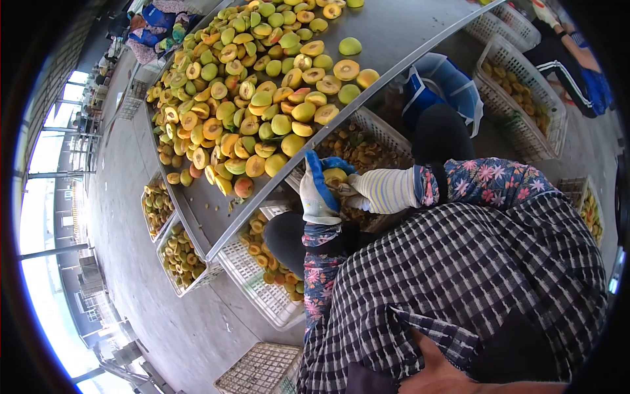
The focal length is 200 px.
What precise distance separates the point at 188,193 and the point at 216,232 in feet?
0.709

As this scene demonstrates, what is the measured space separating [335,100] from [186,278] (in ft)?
3.972

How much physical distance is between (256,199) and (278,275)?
570 millimetres

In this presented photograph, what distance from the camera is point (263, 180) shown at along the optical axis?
0.571 meters

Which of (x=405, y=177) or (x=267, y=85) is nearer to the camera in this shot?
(x=405, y=177)

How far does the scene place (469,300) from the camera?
0.450 feet

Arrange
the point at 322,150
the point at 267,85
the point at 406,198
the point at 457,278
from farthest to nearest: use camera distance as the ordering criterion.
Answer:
the point at 322,150 → the point at 267,85 → the point at 406,198 → the point at 457,278

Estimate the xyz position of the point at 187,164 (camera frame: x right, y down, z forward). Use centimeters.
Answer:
(-56.9, -15.3, 69.7)

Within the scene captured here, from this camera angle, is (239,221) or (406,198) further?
(239,221)

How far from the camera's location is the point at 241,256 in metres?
0.924

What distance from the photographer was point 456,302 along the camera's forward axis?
15.0cm

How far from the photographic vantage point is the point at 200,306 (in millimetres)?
1254

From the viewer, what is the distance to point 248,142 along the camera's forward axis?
1.715 ft

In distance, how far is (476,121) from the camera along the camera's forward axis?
486mm

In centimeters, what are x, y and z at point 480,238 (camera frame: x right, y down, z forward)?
(17.4, 4.2, 17.2)

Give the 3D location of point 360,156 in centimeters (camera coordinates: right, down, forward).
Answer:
(15.2, -18.4, 81.7)

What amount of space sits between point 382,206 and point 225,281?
126.2 centimetres

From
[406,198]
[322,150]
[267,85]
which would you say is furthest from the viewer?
[322,150]

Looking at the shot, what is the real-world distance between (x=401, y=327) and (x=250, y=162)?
50.2 cm

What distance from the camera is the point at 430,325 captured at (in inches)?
5.53

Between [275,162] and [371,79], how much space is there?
32.9cm

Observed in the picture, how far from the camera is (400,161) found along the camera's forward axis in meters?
0.766

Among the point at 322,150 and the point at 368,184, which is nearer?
the point at 368,184
